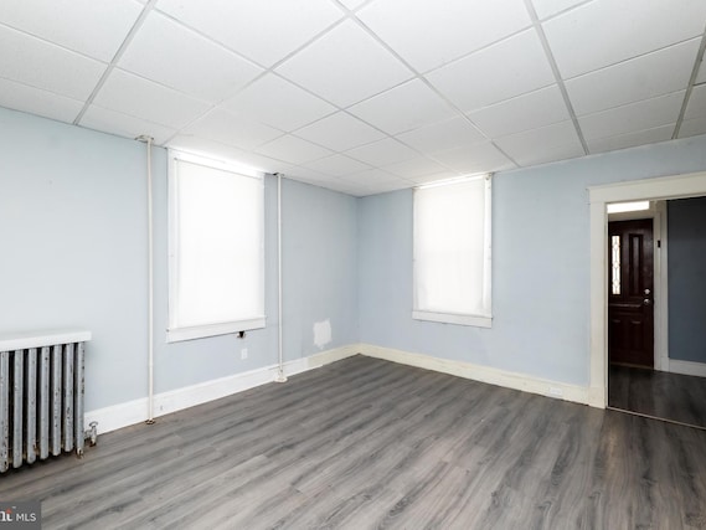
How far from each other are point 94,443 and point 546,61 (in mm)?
4172

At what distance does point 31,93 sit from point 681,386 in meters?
6.92

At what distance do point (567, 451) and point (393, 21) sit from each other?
318cm

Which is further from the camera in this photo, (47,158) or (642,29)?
(47,158)

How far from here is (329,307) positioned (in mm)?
5015

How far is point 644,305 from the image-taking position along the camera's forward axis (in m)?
4.84

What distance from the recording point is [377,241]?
5317 millimetres

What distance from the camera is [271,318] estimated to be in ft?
13.9

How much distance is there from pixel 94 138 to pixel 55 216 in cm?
74

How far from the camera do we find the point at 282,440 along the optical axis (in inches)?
109

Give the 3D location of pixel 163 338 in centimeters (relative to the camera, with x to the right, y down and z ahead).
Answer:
(-187, 72, 329)

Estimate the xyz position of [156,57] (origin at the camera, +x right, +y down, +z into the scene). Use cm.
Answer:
(-111, -117, 189)

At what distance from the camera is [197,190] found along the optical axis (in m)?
3.54

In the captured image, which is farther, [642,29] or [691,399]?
[691,399]

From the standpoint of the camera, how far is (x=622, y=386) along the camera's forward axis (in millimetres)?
4096

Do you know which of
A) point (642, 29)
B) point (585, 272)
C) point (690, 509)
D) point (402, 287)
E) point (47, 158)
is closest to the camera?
point (642, 29)

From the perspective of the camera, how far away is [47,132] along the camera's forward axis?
8.65 ft

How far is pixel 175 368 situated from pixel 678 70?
4.54 meters

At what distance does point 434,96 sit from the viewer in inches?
91.0

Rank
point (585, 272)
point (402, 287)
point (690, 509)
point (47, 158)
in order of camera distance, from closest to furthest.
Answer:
point (690, 509), point (47, 158), point (585, 272), point (402, 287)

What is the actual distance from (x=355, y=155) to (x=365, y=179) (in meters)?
0.94

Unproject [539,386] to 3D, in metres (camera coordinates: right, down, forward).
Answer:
(2.10, 1.37, 3.78)
